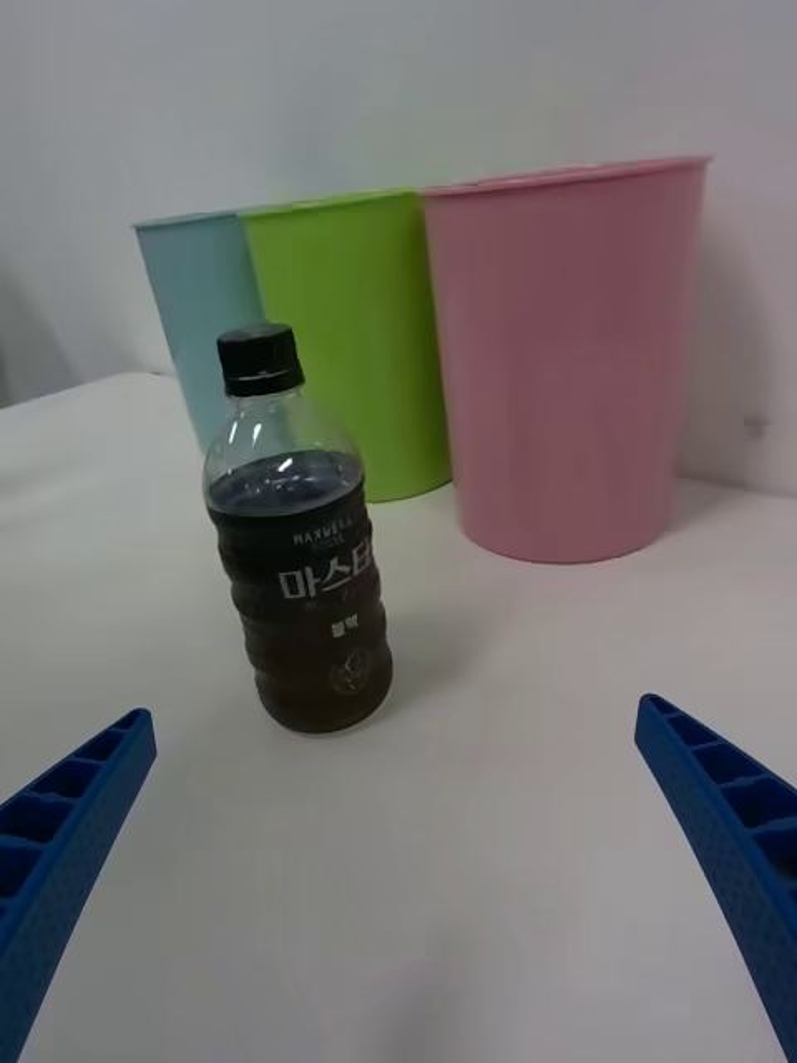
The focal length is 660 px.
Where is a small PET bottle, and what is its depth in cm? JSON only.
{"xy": [301, 532], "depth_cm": 25.8}
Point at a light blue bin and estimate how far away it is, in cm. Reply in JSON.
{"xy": [196, 324], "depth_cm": 58.5}
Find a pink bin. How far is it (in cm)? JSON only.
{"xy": [573, 357], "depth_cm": 35.8}
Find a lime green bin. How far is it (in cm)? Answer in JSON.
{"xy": [351, 341], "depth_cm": 47.1}
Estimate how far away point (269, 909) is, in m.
0.24
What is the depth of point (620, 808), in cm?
26.1
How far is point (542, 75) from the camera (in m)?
0.46
